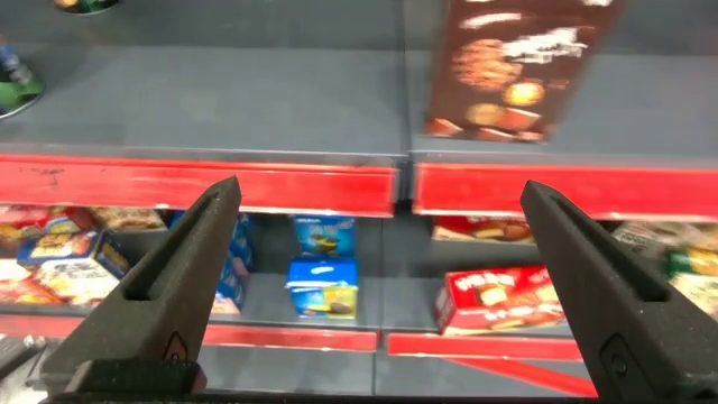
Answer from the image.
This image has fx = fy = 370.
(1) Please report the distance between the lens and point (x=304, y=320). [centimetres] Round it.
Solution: 58 cm
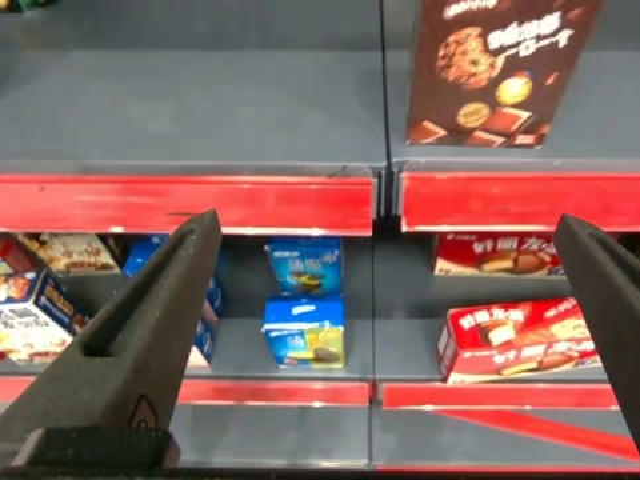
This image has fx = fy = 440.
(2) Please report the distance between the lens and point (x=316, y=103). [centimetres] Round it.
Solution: 34 cm
